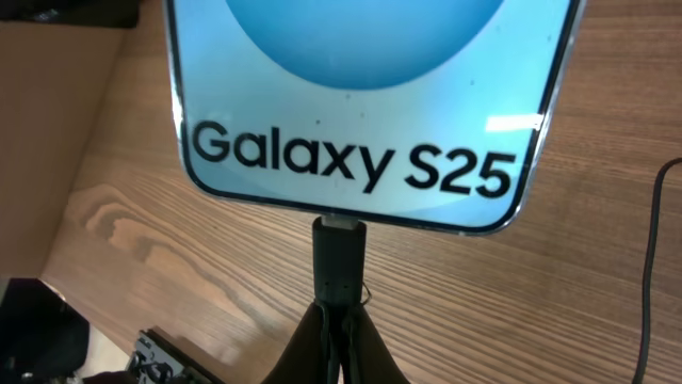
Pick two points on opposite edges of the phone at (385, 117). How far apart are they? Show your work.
Actual span ≈ 6.7 cm
Edges: (174, 117), (550, 117)
Apparent span = 550 − 174 = 376 px
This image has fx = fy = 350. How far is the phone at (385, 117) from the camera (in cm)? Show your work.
Distance = focal length × actual span ÷ apparent span = 350 × 6.7 ÷ 376 = 6.2 cm
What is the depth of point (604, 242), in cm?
29.2
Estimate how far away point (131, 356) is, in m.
0.508
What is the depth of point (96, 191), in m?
0.699
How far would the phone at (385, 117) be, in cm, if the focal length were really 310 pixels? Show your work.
Distance = focal length × actual span ÷ apparent span = 310 × 6.7 ÷ 376 = 5.5 cm
